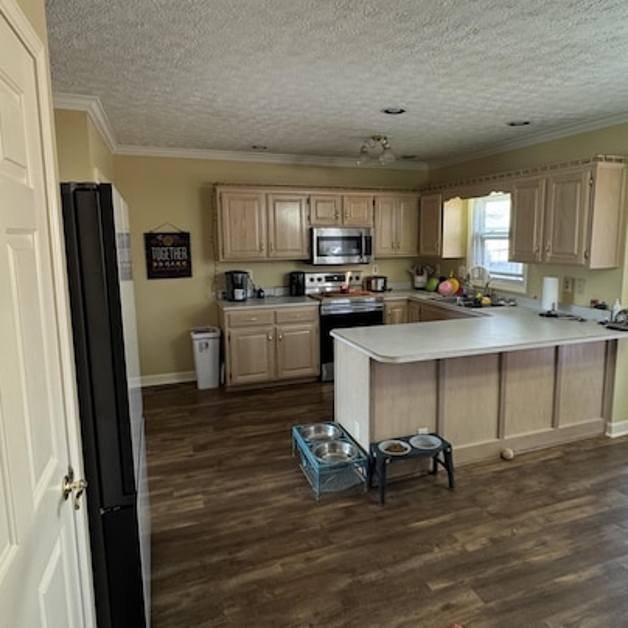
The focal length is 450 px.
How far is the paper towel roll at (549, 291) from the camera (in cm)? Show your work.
Opposite edges: (551, 276), (549, 311)
Actual span ≈ 30.8 cm
Span in pixels = sqrt((551 - 549)^2 + (311 - 276)^2) = 35 px
Depth = focal length * actual span / span in pixels = 450 * 30.8 / 35 = 396.0 cm
